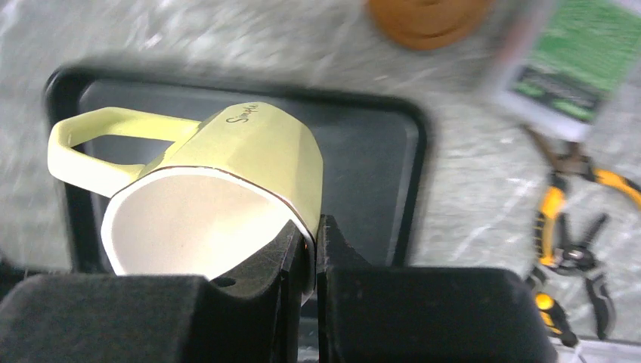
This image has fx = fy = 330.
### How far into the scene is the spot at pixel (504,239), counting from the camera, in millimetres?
Approx. 342 mm.

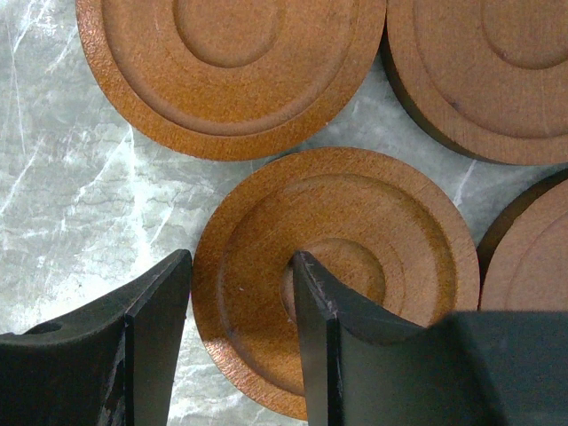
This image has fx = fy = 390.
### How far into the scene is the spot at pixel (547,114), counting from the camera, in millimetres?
Approx. 144 mm.

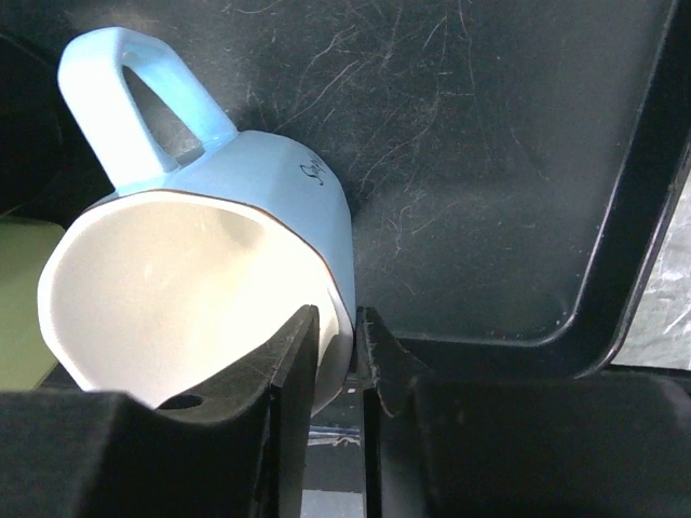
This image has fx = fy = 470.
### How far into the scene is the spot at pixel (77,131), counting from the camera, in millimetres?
Approx. 215 mm.

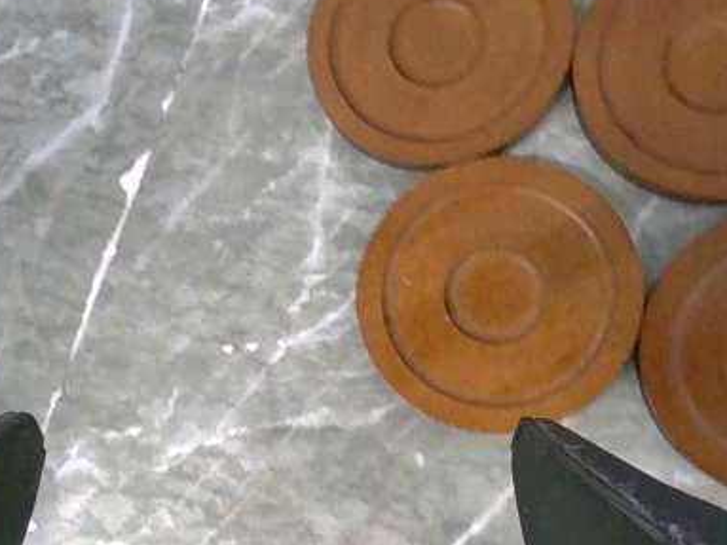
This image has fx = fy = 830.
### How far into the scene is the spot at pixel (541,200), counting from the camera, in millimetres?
Approx. 332 mm.

